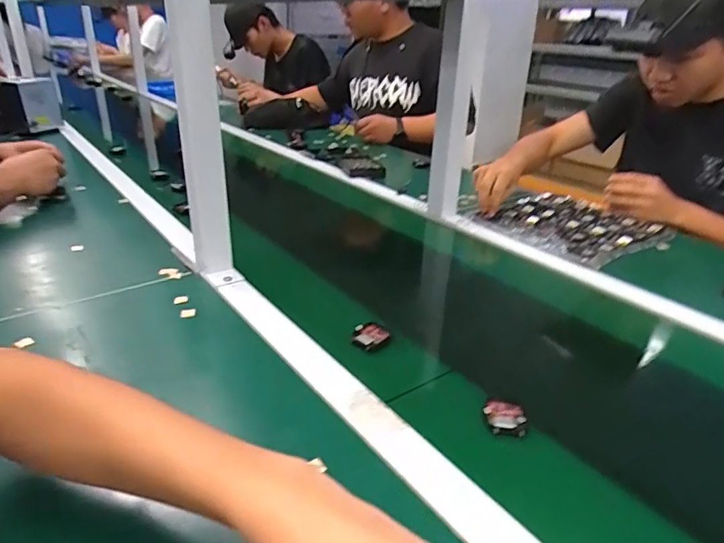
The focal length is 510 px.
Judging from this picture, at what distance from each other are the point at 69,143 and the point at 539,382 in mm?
1454

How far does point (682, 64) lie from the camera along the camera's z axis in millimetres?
912

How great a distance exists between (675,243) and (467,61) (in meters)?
0.474

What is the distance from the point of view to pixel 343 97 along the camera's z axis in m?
1.897

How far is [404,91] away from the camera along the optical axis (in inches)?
62.36

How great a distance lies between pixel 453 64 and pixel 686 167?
0.597 metres

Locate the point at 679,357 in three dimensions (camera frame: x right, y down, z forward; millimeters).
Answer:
(425, 115, 686)

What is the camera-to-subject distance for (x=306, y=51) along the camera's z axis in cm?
206.6

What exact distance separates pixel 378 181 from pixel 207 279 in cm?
60.1

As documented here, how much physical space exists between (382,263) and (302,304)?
112.6cm

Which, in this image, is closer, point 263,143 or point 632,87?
point 632,87

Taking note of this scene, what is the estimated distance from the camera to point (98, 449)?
31.2 cm

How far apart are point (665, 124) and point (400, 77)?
2.519 ft

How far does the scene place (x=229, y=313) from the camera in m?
0.609

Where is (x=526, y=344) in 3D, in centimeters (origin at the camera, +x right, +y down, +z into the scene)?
(36.2, 15.9, 112.3)

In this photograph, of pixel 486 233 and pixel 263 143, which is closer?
pixel 486 233

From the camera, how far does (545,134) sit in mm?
1138

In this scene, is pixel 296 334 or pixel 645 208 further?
pixel 645 208

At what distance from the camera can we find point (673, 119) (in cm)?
106.3

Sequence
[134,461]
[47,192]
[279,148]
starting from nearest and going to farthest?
[134,461]
[47,192]
[279,148]

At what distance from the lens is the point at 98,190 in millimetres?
1059

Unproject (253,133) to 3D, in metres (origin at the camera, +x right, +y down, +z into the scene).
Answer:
(-0.353, -0.451, 1.673)

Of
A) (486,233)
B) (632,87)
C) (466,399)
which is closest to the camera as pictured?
(466,399)
